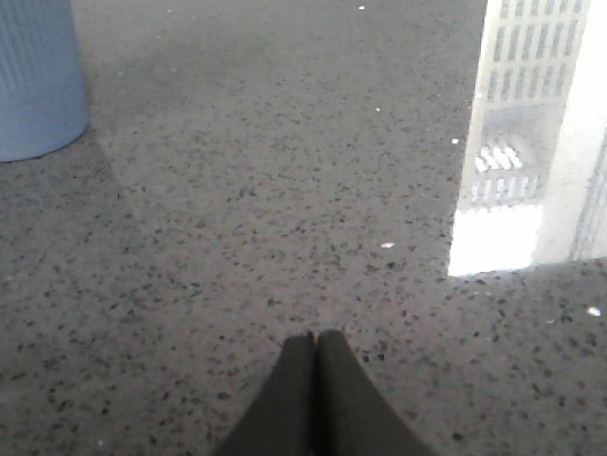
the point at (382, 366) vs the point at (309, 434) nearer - The point at (309, 434).
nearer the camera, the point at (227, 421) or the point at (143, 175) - The point at (227, 421).
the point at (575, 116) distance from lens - 0.295 metres.
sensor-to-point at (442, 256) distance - 0.209 metres.
